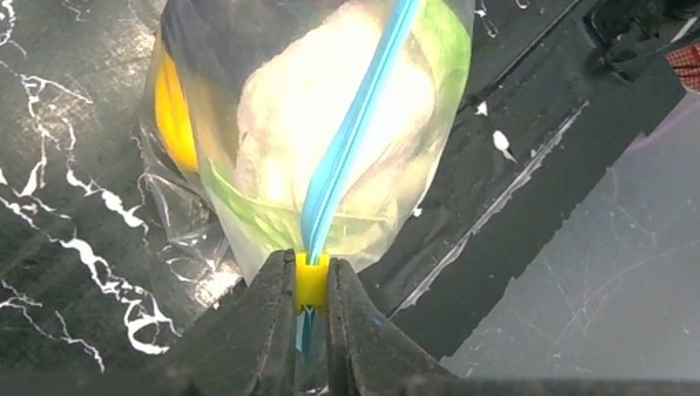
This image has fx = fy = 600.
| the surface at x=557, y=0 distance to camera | 49.0 cm. |
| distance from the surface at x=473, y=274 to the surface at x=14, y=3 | 35.4 cm. |
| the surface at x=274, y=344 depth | 8.8 cm. |
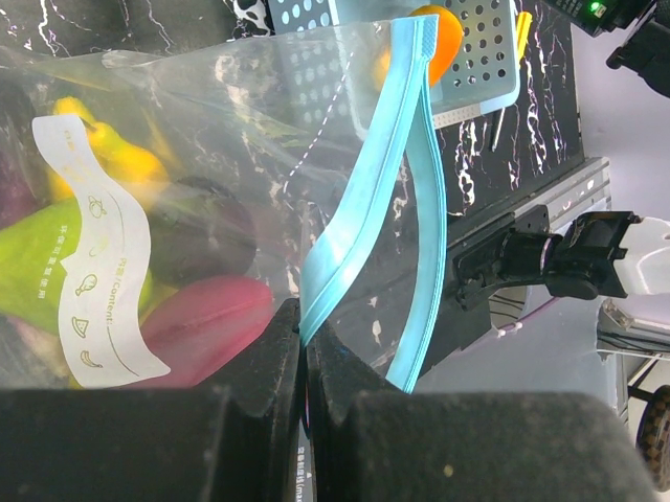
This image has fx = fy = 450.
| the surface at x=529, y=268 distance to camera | 53.7 cm. |
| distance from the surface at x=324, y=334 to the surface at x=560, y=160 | 66.6 cm. |
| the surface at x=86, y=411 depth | 3.1 cm. |
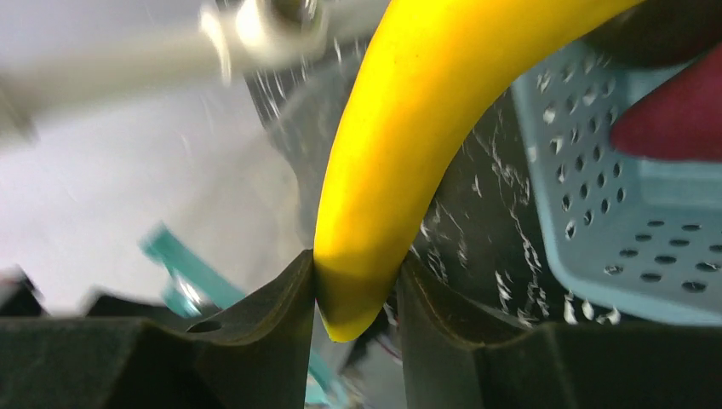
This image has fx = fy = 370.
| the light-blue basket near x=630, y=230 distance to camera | 19.1 cm. |
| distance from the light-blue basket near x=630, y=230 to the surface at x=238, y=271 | 70.9 cm. |
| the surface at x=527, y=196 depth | 28.3 cm. |
